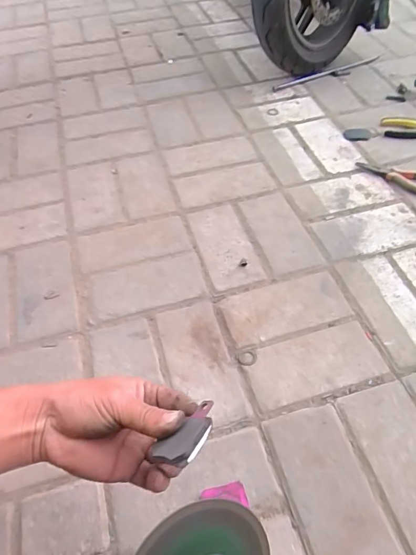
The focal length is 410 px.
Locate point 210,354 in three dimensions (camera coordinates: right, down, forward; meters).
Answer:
(0.003, 0.108, 0.569)

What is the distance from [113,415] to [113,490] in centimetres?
22.9

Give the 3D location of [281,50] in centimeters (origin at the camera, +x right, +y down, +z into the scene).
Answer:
(16.4, -50.9, 91.3)

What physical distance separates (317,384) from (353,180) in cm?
42.9

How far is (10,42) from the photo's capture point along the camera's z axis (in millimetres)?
1222

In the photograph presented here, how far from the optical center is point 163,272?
65.5 centimetres

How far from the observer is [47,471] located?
1.581 ft

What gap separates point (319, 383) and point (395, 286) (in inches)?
8.33

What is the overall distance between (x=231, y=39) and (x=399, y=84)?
50.3cm

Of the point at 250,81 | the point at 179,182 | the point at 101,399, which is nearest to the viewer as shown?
the point at 101,399

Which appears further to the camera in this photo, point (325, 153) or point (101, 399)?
point (325, 153)

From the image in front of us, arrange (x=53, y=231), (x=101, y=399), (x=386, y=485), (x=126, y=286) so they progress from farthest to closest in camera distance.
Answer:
(x=53, y=231)
(x=126, y=286)
(x=386, y=485)
(x=101, y=399)

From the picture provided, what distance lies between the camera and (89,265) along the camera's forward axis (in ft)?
2.215

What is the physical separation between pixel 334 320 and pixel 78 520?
415 millimetres

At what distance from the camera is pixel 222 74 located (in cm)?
104.3

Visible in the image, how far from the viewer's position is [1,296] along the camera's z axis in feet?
2.106

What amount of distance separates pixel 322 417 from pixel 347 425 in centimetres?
3.1

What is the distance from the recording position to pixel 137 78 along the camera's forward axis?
105.4 cm

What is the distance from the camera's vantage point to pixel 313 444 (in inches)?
19.19

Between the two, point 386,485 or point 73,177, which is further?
point 73,177

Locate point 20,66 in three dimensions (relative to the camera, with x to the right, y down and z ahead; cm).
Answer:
(-51.8, -58.1, 112.2)

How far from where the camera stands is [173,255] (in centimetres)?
67.9

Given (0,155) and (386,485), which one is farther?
(0,155)
